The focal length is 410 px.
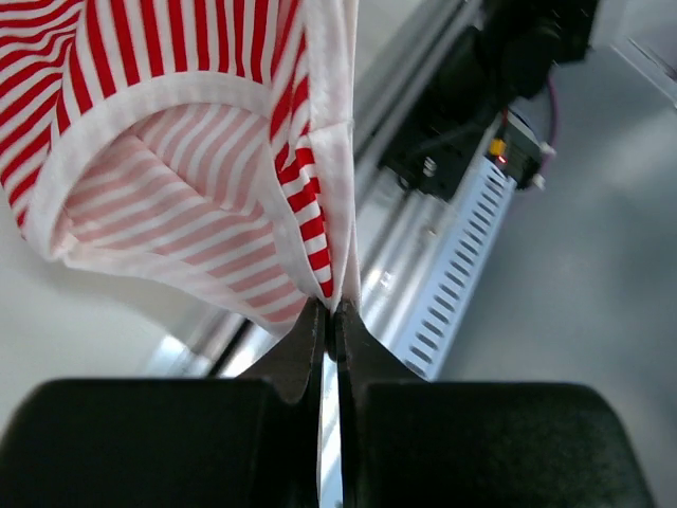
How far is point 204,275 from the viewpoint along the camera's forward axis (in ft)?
0.693

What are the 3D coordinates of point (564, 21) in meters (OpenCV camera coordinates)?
(0.138, -0.145, 0.250)

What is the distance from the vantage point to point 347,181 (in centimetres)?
12.7

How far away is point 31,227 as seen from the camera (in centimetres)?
19.8

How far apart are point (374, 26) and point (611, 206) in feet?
0.961

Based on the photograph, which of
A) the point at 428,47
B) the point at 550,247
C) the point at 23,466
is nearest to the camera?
the point at 23,466

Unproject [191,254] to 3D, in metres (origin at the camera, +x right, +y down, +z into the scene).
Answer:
(-0.075, -0.002, 0.210)

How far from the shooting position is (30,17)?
236mm

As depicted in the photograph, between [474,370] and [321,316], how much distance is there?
22.3 centimetres

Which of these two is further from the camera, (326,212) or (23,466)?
(326,212)

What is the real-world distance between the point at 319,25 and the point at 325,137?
1.23 inches

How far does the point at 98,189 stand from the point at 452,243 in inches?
9.74

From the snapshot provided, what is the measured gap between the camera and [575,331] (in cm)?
35.0

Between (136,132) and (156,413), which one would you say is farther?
(136,132)

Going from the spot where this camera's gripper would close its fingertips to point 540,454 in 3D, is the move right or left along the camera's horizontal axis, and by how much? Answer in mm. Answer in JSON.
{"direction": "right", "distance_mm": 17}

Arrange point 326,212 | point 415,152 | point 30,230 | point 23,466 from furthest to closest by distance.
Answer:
point 415,152, point 30,230, point 326,212, point 23,466

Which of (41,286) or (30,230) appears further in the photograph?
(41,286)

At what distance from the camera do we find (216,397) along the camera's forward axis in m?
0.033

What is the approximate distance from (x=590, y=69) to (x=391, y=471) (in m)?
0.578

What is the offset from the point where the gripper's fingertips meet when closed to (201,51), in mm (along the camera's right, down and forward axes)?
(-61, -114, 38)

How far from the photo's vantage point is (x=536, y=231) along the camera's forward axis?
368 millimetres

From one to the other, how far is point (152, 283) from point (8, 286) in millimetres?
72

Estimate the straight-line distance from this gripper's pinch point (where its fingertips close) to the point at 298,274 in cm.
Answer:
2.1

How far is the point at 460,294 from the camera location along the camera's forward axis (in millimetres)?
321

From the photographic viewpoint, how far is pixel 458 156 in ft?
1.150

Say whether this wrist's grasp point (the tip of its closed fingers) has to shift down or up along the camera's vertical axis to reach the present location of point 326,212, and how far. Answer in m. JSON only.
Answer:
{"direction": "up", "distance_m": 0.034}

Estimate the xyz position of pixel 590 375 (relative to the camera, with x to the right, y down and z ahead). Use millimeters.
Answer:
(210, 98, 342)
